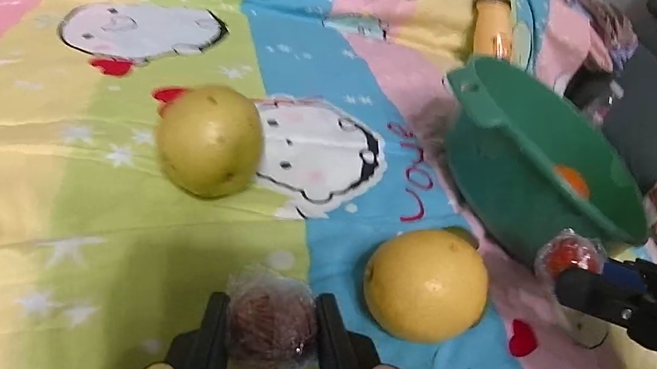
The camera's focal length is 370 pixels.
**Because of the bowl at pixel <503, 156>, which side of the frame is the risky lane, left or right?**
right

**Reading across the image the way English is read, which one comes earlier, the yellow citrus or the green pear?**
the green pear

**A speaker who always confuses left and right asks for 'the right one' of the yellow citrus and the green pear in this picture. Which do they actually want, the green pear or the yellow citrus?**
the green pear

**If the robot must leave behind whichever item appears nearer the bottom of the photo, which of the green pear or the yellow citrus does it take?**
the green pear

